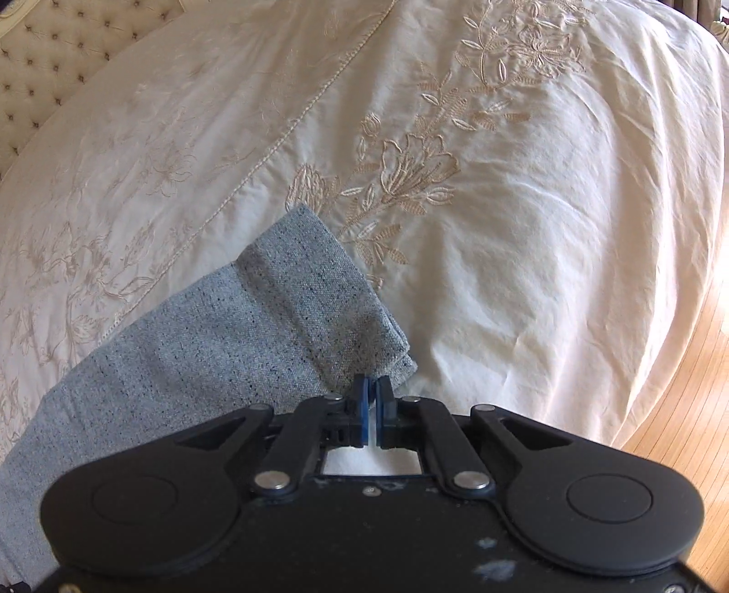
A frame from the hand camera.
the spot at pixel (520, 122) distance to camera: 173 mm
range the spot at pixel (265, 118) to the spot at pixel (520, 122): 251 mm
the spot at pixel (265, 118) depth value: 299 mm
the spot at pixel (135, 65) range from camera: 700 mm
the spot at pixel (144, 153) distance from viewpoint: 346 mm
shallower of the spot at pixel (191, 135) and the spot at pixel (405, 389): the spot at pixel (405, 389)
